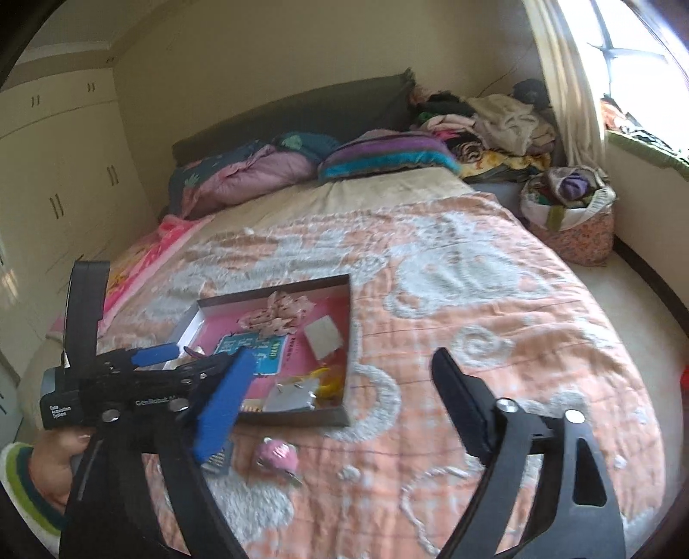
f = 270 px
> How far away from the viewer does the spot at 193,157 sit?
1911 millimeters
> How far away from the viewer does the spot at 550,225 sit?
990 millimeters
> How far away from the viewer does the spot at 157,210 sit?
2376 millimeters
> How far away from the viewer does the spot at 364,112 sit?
1666 millimeters
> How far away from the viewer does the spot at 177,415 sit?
69 millimeters
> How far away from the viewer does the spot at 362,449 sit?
210 millimeters
